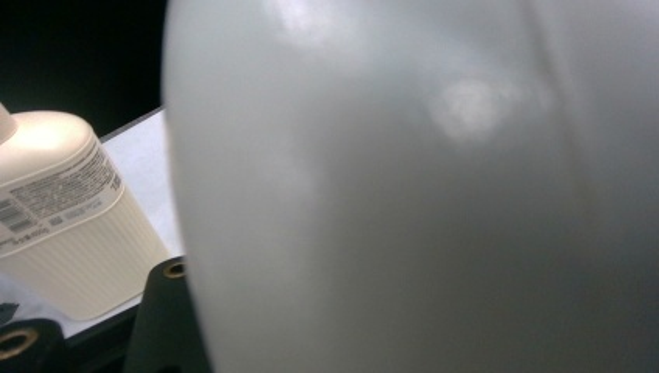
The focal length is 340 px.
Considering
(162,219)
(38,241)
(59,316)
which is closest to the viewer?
(38,241)

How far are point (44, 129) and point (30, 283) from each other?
0.412 ft

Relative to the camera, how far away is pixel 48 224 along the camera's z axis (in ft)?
0.749

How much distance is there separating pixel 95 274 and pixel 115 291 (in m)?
0.032

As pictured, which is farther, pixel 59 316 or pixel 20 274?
pixel 59 316

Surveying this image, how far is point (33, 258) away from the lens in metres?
0.238

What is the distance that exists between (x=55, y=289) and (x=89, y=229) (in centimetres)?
6.6

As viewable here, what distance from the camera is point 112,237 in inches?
10.43

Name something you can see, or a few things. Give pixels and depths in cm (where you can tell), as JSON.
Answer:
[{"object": "white bottle", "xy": [426, 193]}, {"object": "cream pump bottle", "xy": [62, 226], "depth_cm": 23.5}]

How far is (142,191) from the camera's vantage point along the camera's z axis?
40.8cm

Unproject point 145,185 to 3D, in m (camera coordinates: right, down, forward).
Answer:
(-0.227, 0.000, 0.416)

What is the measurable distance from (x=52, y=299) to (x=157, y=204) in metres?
0.144

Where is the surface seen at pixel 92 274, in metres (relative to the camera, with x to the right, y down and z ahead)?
(-0.193, 0.072, 0.274)

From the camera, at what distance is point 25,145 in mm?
204

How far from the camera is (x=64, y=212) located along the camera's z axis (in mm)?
229

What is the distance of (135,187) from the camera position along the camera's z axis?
0.414m

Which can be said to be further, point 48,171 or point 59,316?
point 59,316

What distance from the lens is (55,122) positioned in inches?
8.61
